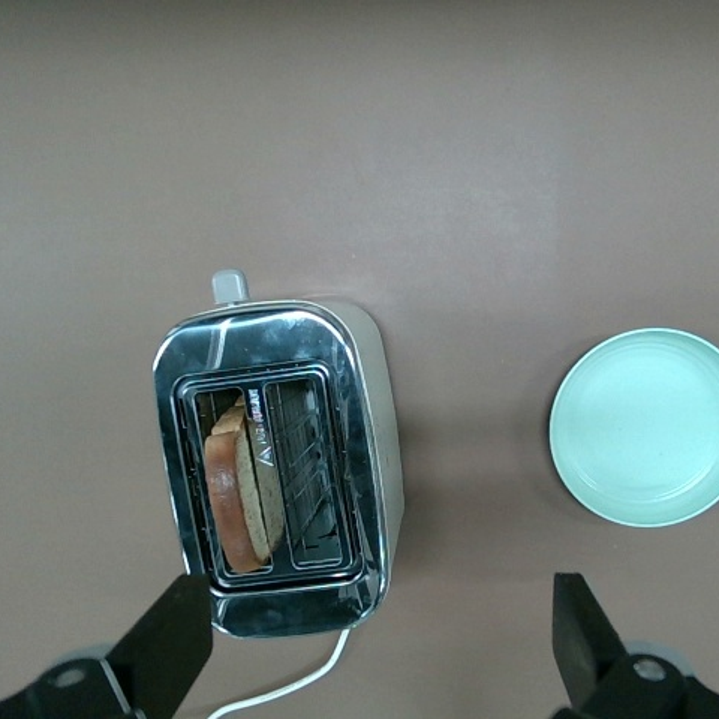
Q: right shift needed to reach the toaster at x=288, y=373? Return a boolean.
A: false
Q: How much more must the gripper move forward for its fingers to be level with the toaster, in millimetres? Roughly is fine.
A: 245 mm
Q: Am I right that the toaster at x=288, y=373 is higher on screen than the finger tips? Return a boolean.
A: true
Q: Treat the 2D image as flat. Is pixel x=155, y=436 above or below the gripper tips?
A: above
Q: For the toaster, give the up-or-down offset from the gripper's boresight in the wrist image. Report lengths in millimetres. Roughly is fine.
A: 36 mm up
